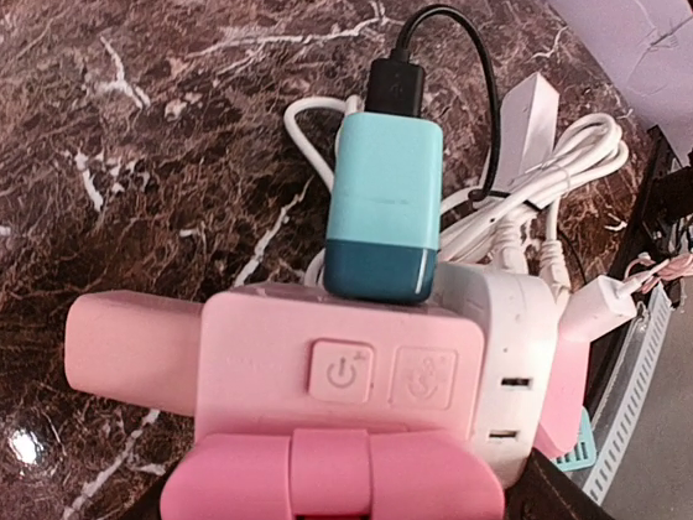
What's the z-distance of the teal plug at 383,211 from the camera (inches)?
3.8 inches

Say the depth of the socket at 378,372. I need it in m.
0.080 meters

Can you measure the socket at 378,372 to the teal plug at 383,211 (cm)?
3.7 centimeters

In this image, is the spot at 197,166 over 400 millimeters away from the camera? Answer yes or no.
No

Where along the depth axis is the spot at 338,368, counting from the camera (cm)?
8.0 centimeters

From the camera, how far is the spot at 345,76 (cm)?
30.2 centimeters

